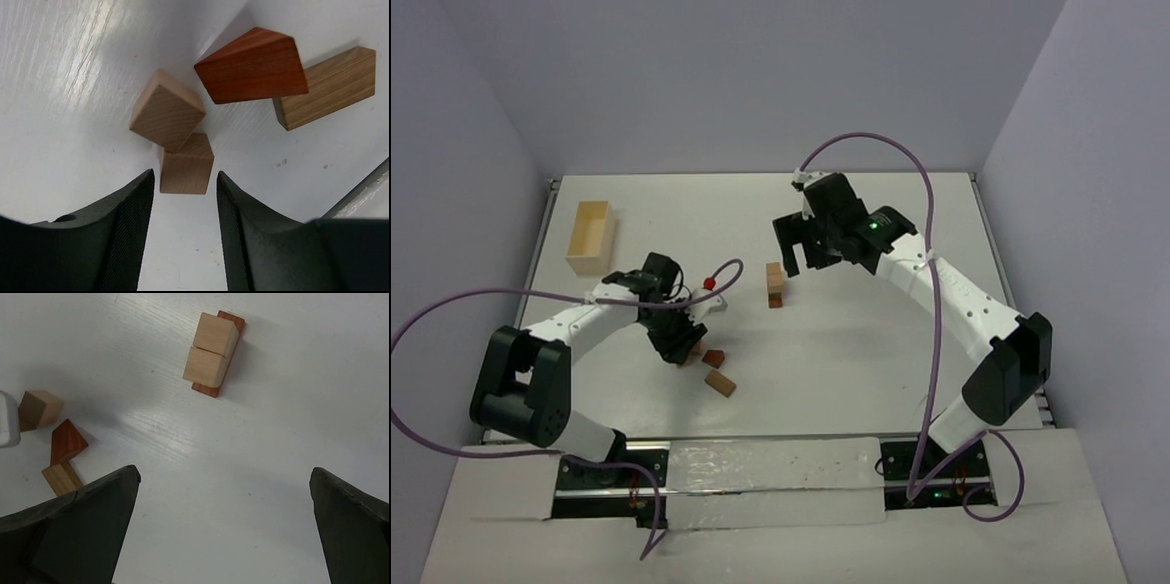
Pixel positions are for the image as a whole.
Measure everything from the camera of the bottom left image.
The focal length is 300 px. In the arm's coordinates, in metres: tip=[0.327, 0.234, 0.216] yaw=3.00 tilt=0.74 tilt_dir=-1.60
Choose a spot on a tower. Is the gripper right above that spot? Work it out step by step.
Tower: at (212, 356)
Where the gripper would land: (249, 427)
Offset right in the picture ≈ -0.029 m
Offset up in the picture ≈ 0.071 m
Picture right, in the arm's axes = (cos(yaw), sin(yaw)) = (cos(3.00), sin(3.00)) = (-0.990, 0.141)
Picture up, in the arm's axes = (-sin(yaw), cos(yaw)) = (-0.141, -0.990)
Move = offset right × picture right + offset up × picture up = -0.029 × (-0.990, 0.141) + 0.071 × (-0.141, -0.990) = (0.019, -0.074) m
New position = tip + move = (0.327, 0.234) + (0.019, -0.074) = (0.346, 0.160) m
Length of the move = √(0.019² + (-0.074)²) = 0.076 m
Lined up (within 0.02 m)? 0.076 ≥ 0.02, so no
